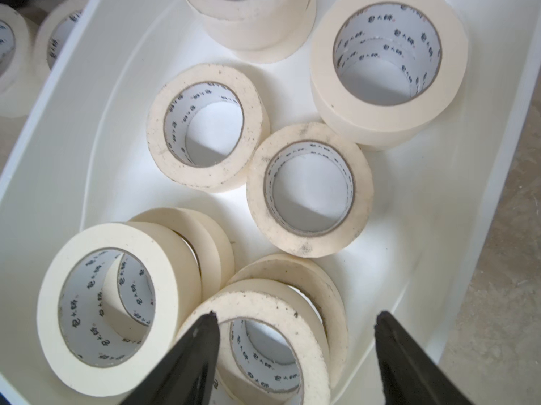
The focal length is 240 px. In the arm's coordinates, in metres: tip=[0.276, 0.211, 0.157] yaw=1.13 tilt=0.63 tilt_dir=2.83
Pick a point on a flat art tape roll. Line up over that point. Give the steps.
Flat art tape roll: pixel (271, 302)
Where the gripper would land: (306, 275)
Gap right in the image ≈ -0.022 m
Gap up in the image ≈ -0.012 m
Image right, in the arm's axes = (cos(yaw), sin(yaw)) = (cos(1.13), sin(1.13)) = (0.427, 0.904)
Image up, in the arm's axes = (-sin(yaw), cos(yaw)) = (-0.904, 0.427)
Move = gap right × image right + gap up × image up = -0.022 × (0.427, 0.904) + (-0.012) × (-0.904, 0.427) = (0.001, -0.025) m
Goal = tip + move = (0.276, 0.211) + (0.001, -0.025) = (0.277, 0.186) m
Length of the move = √(0.001² + (-0.025)²) = 0.025 m
Already lined up (within 0.02 m)? 0.025 ≥ 0.02, so no
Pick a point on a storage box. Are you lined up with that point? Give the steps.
Storage box: pixel (60, 141)
Where the gripper would land: (306, 275)
Gap right in the image ≈ -0.209 m
Gap up in the image ≈ 0.103 m
Image right, in the arm's axes = (cos(yaw), sin(yaw)) = (cos(1.13), sin(1.13)) = (0.427, 0.904)
Image up, in the arm's axes = (-sin(yaw), cos(yaw)) = (-0.904, 0.427)
Move = gap right × image right + gap up × image up = -0.209 × (0.427, 0.904) + 0.103 × (-0.904, 0.427) = (-0.182, -0.145) m
Goal = tip + move = (0.276, 0.211) + (-0.182, -0.145) = (0.094, 0.066) m
Length of the move = √((-0.182)² + (-0.145)²) = 0.233 m
Lined up (within 0.02 m)? 0.233 ≥ 0.02, so no
